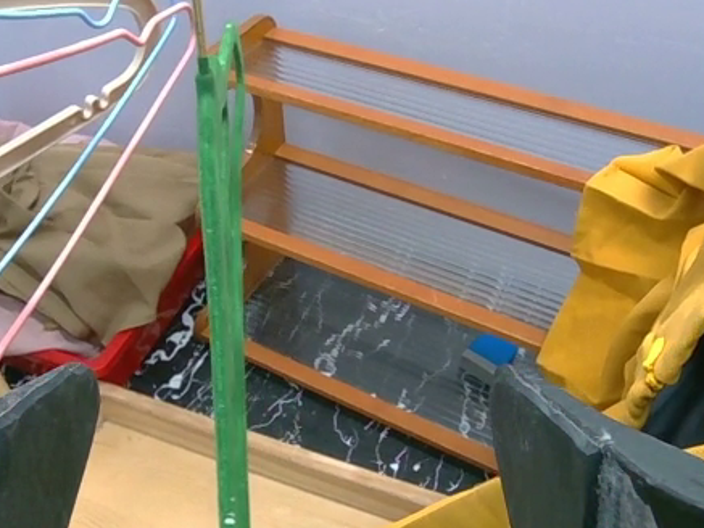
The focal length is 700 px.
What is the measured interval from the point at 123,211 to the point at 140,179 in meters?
0.049

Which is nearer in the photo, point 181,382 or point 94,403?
point 94,403

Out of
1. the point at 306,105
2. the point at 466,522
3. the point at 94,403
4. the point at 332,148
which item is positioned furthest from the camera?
the point at 332,148

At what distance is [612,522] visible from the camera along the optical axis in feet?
0.287

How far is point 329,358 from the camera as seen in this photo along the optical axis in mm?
759

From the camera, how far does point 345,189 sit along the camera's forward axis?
763 millimetres

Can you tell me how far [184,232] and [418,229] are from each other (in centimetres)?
25.4

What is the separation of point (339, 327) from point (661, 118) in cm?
38.6

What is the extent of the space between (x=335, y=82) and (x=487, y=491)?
46.7cm

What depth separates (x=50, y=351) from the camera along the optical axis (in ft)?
2.191

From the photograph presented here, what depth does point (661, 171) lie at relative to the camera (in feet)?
1.530

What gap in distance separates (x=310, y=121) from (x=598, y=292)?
1.170ft

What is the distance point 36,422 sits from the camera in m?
0.114

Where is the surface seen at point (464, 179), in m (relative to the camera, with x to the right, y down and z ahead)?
(0.113, -0.085, 0.716)

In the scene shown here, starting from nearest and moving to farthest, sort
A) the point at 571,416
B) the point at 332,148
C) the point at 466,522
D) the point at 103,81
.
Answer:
the point at 571,416, the point at 466,522, the point at 332,148, the point at 103,81

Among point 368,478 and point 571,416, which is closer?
point 571,416

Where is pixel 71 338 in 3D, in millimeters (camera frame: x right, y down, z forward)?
(-280, 75, 683)

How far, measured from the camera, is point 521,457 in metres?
0.126

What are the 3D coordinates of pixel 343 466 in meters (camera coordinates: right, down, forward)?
(-0.007, 0.179, 0.612)

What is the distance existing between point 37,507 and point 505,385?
0.288ft

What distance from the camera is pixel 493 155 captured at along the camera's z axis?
531 mm

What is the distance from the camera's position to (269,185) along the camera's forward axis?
760 millimetres

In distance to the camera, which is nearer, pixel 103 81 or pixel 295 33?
pixel 295 33
